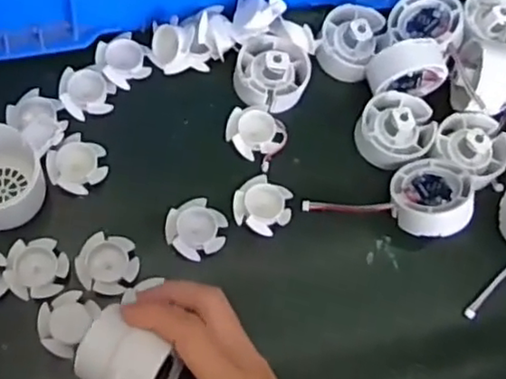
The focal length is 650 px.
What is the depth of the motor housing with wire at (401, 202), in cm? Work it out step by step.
Edges: (302, 201), (475, 201)
Physical span ≈ 12.1 cm
Apparent span = 475 - 302 = 173 px
Depth = focal length × physical span / apparent span = 650 × 12.1 / 173 = 45.5 cm
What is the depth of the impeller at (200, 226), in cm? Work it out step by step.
Edges: (199, 197), (198, 262)
Physical span ≈ 4.5 cm
Apparent span = √((199 - 198)² + (262 - 197)²) = 65 px
Depth = focal length × physical span / apparent span = 650 × 4.5 / 65 = 45.0 cm
